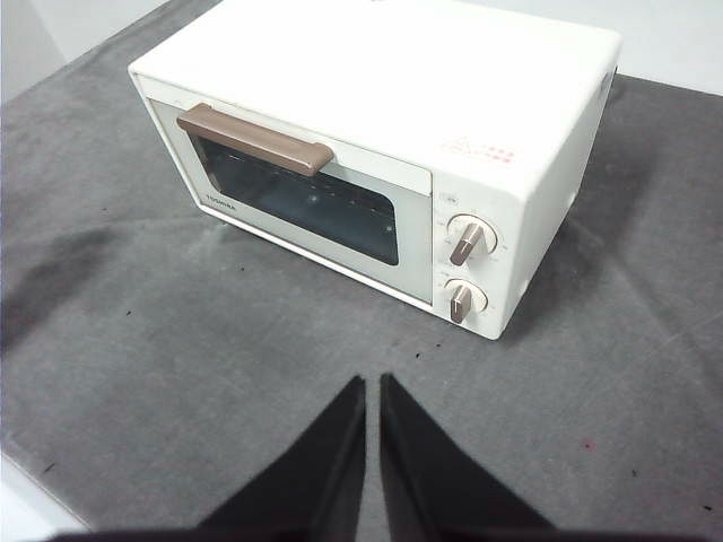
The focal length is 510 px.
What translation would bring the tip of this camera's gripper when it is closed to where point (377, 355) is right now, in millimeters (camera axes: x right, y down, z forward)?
(6, 51, 355)

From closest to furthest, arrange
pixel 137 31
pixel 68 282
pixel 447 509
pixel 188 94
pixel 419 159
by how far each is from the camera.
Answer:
pixel 447 509, pixel 419 159, pixel 188 94, pixel 68 282, pixel 137 31

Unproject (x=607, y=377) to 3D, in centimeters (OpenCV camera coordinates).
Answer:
(20.5, 9.4, 44.5)

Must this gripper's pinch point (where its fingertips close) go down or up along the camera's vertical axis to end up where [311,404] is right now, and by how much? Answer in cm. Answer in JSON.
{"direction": "down", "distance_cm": 9.1}

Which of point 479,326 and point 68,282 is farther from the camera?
point 68,282

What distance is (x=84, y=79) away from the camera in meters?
0.83

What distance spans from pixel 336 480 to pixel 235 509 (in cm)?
1.5

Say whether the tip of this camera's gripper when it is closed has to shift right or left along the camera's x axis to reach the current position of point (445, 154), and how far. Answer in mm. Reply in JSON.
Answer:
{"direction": "right", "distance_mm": 48}

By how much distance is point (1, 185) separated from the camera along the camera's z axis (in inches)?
26.83

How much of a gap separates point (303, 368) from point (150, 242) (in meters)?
0.26

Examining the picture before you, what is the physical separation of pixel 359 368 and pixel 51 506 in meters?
0.28

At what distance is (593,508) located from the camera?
1.258ft

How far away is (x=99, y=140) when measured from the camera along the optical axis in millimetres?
724

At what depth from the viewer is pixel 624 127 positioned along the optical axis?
64.3cm

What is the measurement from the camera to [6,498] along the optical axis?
0.42 metres

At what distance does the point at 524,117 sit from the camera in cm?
35.1

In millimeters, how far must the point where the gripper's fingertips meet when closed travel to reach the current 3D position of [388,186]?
266

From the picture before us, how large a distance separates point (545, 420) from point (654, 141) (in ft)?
1.30

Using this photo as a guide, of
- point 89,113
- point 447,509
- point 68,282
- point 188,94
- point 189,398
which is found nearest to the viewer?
point 447,509

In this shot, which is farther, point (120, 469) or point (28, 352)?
point (28, 352)

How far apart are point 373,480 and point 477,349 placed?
15.0 centimetres

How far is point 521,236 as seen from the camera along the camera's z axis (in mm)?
341

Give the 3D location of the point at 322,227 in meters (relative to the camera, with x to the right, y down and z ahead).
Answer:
(-0.046, -0.040, 0.481)

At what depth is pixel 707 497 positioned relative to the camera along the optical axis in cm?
38.0

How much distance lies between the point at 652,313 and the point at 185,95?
462mm

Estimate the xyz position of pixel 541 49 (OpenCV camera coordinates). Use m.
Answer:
(0.133, -0.172, 0.399)

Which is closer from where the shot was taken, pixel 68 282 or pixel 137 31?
pixel 68 282
